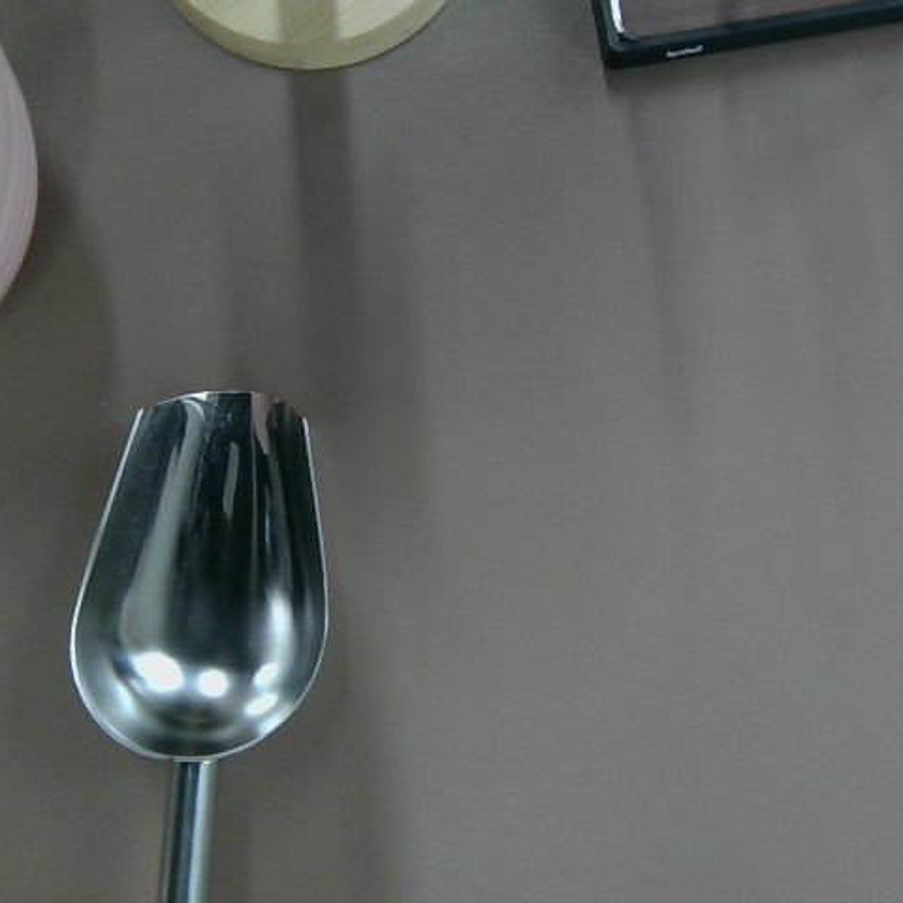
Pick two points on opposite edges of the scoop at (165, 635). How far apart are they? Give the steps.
True size ≈ 9.5 cm
Endpoints: (76, 611), (312, 675)
Size in pixels = √((312 − 76)² + (675 − 611)²) = 245 px
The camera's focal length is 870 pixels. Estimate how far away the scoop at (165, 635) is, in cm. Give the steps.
Distance from the camera = focal length × true size ÷ size in pixels = 870 × 9.5 ÷ 245 = 33.7 cm
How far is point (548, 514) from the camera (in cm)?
38.1
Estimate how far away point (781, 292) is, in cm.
38.9
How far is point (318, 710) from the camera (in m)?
0.375
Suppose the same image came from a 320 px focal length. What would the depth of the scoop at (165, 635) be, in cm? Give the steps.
Distance from the camera = focal length × true size ÷ size in pixels = 320 × 9.5 ÷ 245 = 12.4 cm
